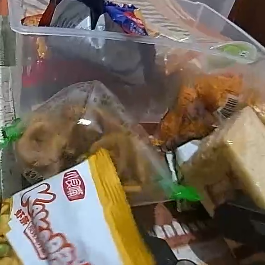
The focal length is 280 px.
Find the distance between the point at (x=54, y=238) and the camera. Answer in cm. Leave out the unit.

9

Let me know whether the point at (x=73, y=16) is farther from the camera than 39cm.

nope

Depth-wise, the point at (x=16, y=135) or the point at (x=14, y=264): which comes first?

point at (x=14, y=264)

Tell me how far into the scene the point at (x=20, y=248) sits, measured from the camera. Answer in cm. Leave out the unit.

9

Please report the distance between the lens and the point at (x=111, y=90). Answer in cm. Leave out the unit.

18

